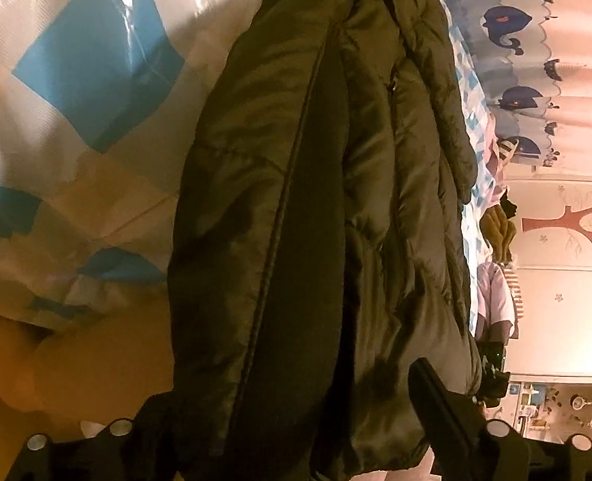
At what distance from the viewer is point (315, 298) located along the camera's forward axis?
9.4cm

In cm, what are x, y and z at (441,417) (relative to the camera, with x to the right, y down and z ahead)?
(4.1, 4.9, 7.4)

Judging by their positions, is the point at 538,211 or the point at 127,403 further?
the point at 538,211

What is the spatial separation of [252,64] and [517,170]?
86.26 inches

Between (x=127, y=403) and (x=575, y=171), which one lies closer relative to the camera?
(x=127, y=403)

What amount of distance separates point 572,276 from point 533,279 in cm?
28.6

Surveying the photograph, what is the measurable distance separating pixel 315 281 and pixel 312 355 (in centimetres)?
2.2

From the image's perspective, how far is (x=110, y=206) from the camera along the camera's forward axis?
13.1 centimetres

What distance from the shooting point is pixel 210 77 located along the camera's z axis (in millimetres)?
115

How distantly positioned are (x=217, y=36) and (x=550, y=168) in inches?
86.55

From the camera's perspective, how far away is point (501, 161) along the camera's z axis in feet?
4.765

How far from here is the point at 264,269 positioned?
3.54 inches

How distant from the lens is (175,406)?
78 mm

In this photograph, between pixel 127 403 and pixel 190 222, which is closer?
pixel 190 222

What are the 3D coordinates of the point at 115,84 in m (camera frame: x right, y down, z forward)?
(-0.062, -0.056, 0.090)

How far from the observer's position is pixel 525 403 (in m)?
1.365

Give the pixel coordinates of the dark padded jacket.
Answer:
[330, 232]

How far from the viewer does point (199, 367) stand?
0.081 meters
